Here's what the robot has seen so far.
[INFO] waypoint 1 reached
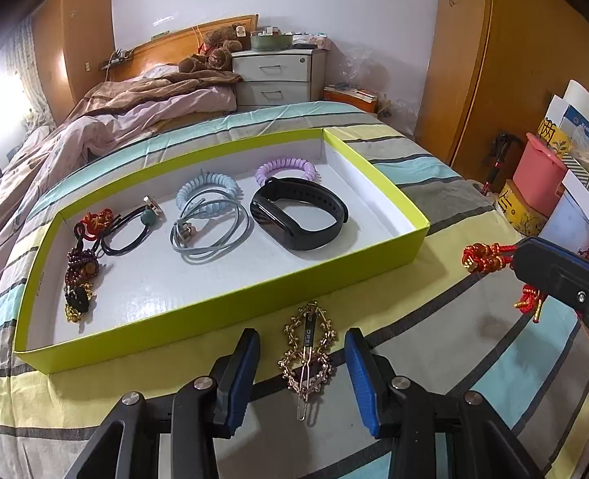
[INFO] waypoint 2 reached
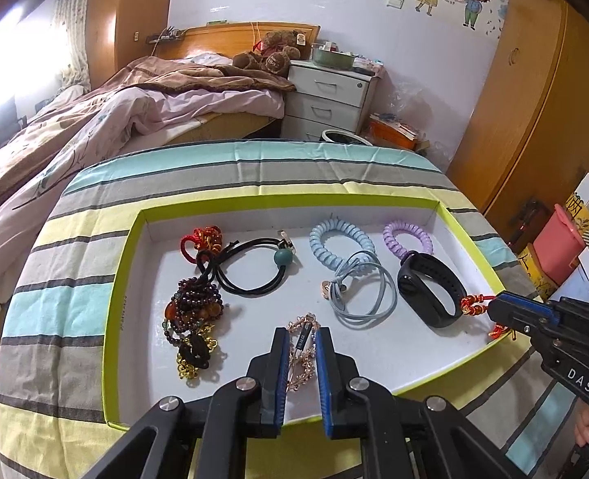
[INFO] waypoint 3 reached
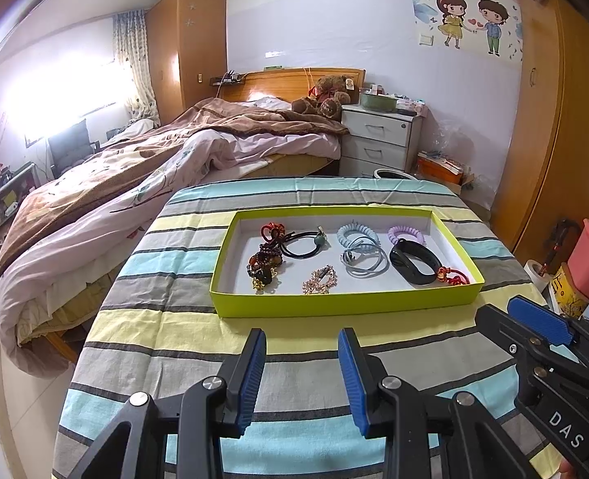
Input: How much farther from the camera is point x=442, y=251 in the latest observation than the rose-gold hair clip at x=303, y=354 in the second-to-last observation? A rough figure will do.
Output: 0.16 meters.
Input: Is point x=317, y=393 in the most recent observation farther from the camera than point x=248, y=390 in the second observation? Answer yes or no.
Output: Yes.
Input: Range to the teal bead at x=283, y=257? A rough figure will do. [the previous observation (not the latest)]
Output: 0.17 meters.
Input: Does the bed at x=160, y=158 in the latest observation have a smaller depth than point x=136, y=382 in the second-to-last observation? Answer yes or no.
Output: No.
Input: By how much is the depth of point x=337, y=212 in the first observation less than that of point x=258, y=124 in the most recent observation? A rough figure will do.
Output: 0.93 meters.
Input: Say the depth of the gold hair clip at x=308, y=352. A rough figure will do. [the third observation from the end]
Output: 0.11 meters.
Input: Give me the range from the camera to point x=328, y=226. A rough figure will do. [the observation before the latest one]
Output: 0.21 meters.
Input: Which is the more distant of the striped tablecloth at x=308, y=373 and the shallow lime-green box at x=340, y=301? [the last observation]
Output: The shallow lime-green box.
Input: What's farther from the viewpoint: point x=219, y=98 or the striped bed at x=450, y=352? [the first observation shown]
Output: Point x=219, y=98.
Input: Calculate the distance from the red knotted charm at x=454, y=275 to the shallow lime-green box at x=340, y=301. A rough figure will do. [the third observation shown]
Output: 0.16 meters.
